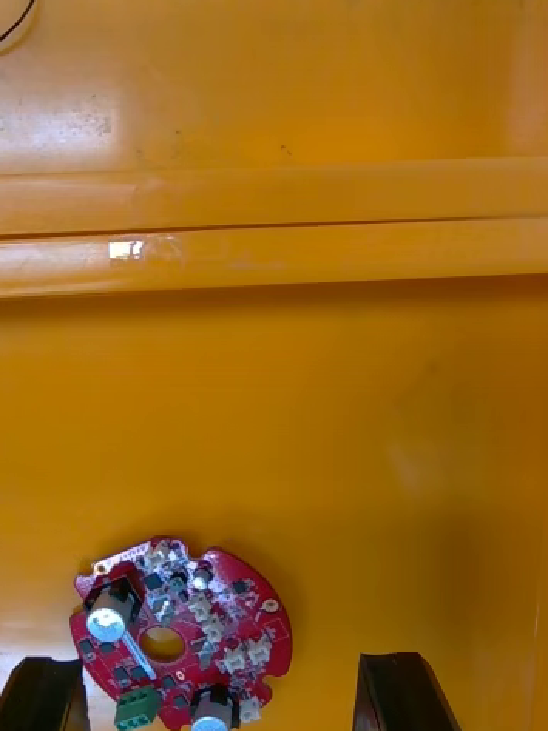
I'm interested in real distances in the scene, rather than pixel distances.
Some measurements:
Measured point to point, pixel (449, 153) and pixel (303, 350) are 9 cm apart.
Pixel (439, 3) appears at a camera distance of 22 cm.
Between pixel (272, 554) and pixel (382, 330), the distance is 10 cm.
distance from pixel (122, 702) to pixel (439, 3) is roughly 29 cm
